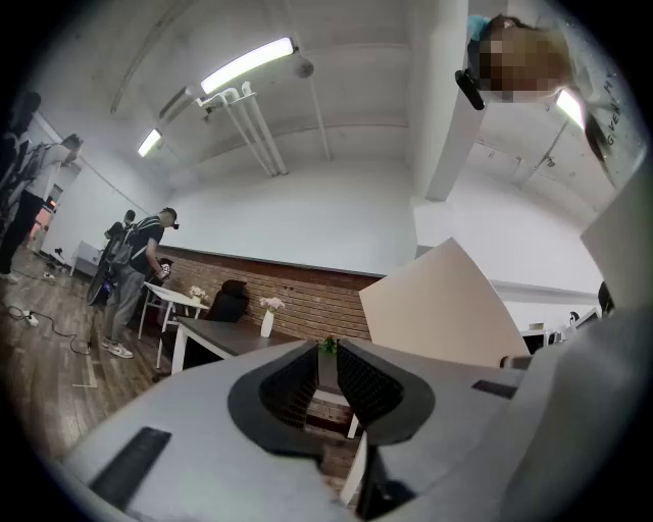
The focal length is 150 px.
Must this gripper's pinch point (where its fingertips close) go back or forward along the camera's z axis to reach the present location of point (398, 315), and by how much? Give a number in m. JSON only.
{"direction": "forward", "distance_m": 0.167}

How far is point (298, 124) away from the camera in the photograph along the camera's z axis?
1.78 meters

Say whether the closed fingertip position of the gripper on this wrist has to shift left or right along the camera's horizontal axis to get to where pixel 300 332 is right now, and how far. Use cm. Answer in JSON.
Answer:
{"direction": "left", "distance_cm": 27.0}

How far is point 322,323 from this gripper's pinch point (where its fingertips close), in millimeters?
1364

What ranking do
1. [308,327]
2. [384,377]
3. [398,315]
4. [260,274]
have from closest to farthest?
1. [384,377]
2. [398,315]
3. [308,327]
4. [260,274]

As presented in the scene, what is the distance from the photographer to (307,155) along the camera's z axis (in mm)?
2127

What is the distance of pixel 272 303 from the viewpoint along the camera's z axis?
3.679ft

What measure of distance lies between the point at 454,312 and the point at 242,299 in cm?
175.1

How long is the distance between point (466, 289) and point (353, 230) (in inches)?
53.22

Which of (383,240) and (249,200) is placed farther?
(249,200)

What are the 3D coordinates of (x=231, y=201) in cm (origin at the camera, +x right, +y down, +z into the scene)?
(-159.8, -98.1, 219.9)

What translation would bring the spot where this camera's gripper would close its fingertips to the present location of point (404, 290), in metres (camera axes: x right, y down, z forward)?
(0.149, 0.007, 0.185)

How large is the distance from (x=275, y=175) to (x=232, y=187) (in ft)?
3.09

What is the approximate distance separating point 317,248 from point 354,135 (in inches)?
64.00

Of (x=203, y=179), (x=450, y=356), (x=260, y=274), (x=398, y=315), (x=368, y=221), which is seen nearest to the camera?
(x=450, y=356)

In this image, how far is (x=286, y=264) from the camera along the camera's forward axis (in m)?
1.58

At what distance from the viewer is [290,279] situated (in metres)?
1.61

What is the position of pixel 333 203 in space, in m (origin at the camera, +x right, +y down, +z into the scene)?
(0.057, -0.667, 1.719)

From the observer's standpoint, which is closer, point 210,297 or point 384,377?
point 384,377

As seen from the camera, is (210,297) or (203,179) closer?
(210,297)

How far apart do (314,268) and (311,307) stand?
401 mm

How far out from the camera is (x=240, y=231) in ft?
6.10

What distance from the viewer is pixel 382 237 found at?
143.5 cm

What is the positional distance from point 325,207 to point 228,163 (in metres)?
2.41

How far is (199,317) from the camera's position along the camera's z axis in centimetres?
159.7

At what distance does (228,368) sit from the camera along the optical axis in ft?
0.19

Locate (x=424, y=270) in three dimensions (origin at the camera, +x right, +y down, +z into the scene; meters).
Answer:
(0.197, 0.020, 0.284)
